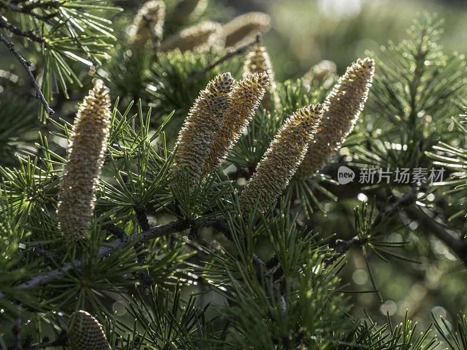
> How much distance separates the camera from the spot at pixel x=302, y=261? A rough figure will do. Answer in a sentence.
The depth is 21 cm.
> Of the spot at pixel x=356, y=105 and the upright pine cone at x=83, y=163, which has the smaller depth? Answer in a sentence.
The upright pine cone at x=83, y=163 is nearer.
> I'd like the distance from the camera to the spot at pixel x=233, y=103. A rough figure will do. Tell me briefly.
22 cm or so.
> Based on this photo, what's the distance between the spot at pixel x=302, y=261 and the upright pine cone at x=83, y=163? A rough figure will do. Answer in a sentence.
The distance is about 8 cm.
